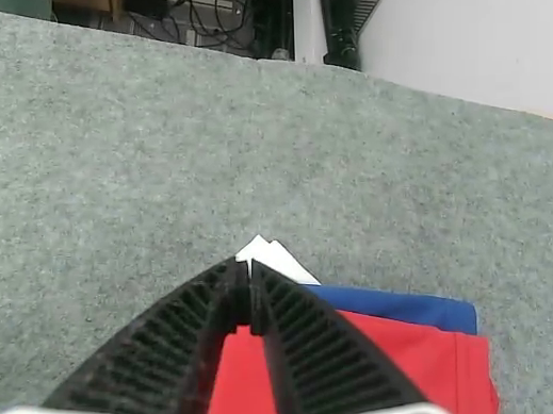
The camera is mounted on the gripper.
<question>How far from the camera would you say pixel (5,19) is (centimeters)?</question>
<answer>roughly 36.2 cm</answer>
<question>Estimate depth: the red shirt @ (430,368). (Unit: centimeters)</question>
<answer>roughly 27.5 cm</answer>
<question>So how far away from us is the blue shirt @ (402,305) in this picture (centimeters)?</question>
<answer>roughly 31.6 cm</answer>
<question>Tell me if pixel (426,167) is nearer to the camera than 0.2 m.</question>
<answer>no</answer>
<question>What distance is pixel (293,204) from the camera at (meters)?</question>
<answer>roughly 0.360 m</answer>
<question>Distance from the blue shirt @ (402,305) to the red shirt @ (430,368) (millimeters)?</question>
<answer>roughly 49 mm</answer>
